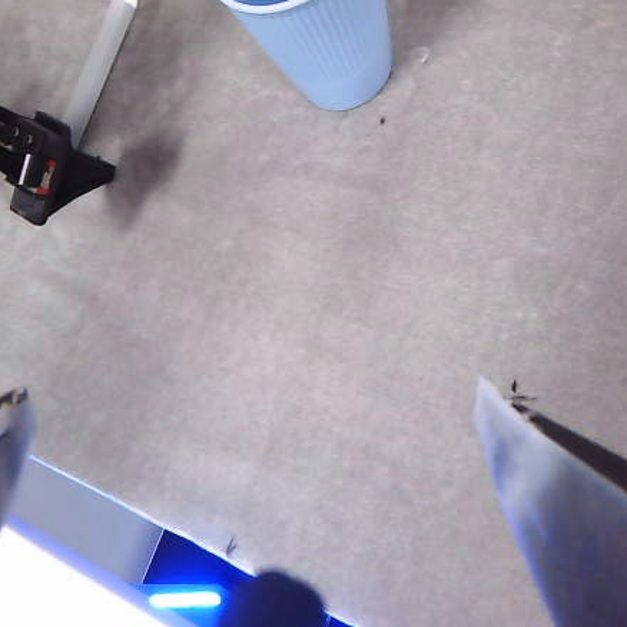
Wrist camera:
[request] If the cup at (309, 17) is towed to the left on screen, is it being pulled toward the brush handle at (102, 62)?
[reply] yes
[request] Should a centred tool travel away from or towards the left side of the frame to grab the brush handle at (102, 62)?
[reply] towards
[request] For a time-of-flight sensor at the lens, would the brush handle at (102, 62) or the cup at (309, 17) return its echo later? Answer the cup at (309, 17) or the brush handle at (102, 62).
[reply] the brush handle
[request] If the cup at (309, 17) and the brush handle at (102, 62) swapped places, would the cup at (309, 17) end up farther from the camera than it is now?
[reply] yes
